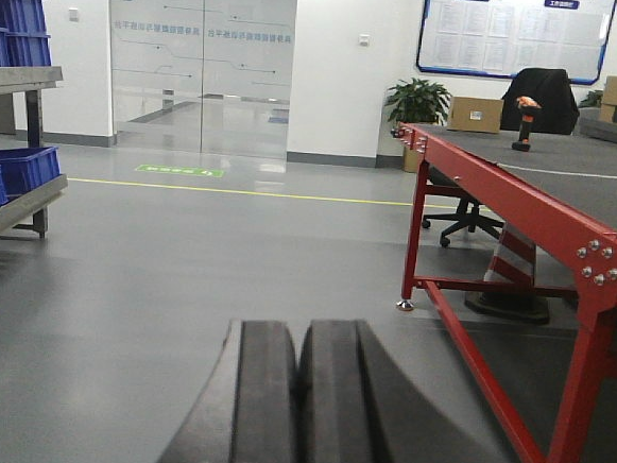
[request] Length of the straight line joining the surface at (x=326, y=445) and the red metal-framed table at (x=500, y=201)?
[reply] Straight line: 142.3 centimetres.
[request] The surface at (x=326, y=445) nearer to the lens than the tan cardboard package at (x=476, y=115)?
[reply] yes
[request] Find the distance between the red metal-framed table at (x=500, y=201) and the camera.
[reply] 140.8 centimetres from the camera.
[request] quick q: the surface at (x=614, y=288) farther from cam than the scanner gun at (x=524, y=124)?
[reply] no
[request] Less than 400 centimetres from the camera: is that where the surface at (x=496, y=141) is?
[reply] yes
